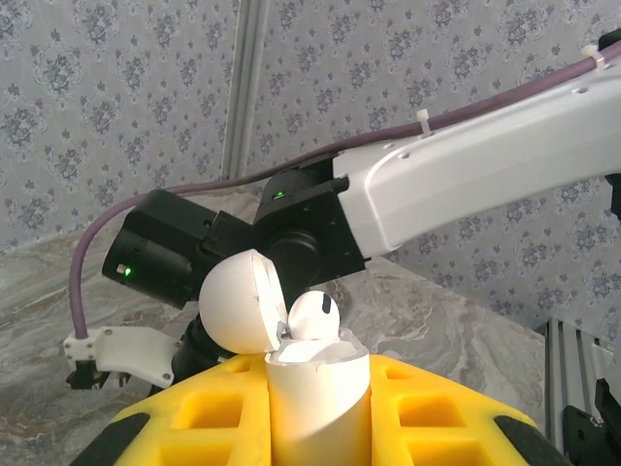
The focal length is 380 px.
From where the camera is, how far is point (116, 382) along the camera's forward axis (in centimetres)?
28.5

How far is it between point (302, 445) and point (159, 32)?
696 mm

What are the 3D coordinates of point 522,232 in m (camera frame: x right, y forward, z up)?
(0.361, 0.659, 0.002)

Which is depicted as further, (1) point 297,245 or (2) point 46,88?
(2) point 46,88

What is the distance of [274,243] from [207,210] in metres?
0.083

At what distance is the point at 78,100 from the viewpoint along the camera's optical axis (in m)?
0.541

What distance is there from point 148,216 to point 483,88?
57.9 centimetres

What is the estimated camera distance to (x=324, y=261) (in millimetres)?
232

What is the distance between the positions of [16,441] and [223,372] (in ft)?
1.252

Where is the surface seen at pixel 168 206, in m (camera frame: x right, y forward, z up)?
(-0.099, 0.255, 0.018)

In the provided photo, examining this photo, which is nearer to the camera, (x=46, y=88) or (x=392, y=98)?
(x=46, y=88)

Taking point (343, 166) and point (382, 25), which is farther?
point (382, 25)

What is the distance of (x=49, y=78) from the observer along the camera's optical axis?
0.499 meters

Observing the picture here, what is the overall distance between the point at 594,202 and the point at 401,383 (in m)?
0.673

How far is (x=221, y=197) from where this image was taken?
0.794 m

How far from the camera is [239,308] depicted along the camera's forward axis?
0.072 meters

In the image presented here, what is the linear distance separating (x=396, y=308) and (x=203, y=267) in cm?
42.2

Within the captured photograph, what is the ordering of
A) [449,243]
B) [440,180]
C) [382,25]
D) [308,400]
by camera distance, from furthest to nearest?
[449,243], [382,25], [440,180], [308,400]

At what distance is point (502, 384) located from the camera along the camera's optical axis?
513mm

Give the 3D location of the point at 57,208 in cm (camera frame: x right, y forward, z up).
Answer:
(-39.6, 58.0, 3.9)

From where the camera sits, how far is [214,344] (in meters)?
0.270

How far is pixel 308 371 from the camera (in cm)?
6.9

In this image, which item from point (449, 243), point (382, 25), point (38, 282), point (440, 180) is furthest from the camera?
point (449, 243)
